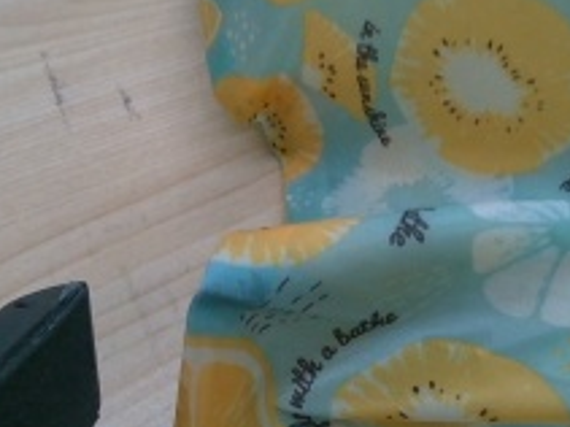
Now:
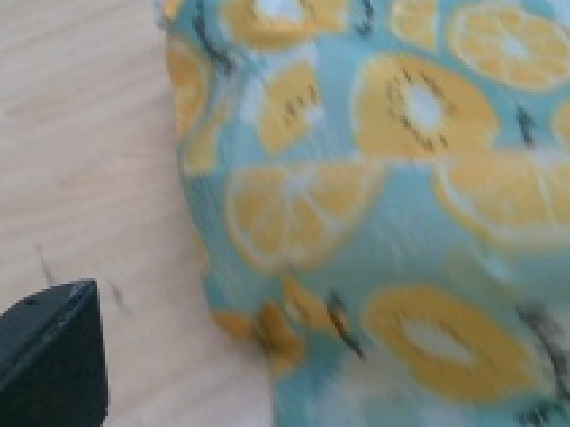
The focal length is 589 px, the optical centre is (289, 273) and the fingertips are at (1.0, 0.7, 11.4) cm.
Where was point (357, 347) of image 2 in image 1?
[382, 127]
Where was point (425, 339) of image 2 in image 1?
[466, 82]
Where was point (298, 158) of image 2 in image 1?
out of view
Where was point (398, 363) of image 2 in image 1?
[427, 138]
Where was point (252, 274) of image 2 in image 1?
[274, 20]
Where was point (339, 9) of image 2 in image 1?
out of view
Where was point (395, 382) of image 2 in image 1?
[421, 165]
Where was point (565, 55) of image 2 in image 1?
out of view
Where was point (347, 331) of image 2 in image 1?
[373, 97]
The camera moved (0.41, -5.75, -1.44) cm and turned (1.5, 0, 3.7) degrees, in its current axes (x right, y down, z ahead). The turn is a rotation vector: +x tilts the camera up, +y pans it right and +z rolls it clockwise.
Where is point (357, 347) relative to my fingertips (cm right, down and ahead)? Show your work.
Same point in image 1: (382, 127)
Lens distortion: small
With the camera's turn undone = (382, 127) rotated by (-1.5, 0, -3.7) degrees = (372, 138)
Parallax in y = 138 − 347 = -209 px
Pixels from centre = 138 − 273 = -135 px
Depth = (focal length × move down − pixels from centre × move ahead) / parallax = (589 × (-5.75) − (-135) × (-1.44)) / (-209) = (-3386.75 − 194.4) / (-209) = -3581.15 / (-209) = 17.1 cm
Right of the camera = (x − centre x) × depth / focal length = (357 − 289) × 17.1 / 589 = 2.0 cm
Down from the camera = (y − centre y) × depth / focal length = (347 − 273) × 17.1 / 589 = 2.1 cm
Offset = (right, down, depth) − fingertips = (2.0, 2.1, 17.1) − (1.0, 0.7, 11.4) = (1.0, 1.4, 5.7) cm
Between the fingers? no
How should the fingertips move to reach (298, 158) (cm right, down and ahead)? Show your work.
Same point in image 1: out of view, so can't triangulate
Estimated depth ≈ 17.1 cm
Right of the camera = (x − centre x) × depth / focal length = (298 − 289) × 17.1 / 589 = 0.3 cm
Down from the camera = (y − centre y) × depth / focal length = (158 − 273) × 17.1 / 589 = -3.3 cm
Offset = (right, down, depth) − fingertips = (0.3, -3.3, 17.1) − (1.0, 0.7, 11.4) = (-0.7, -4.0, 5.7) cm
Between the fingers? no
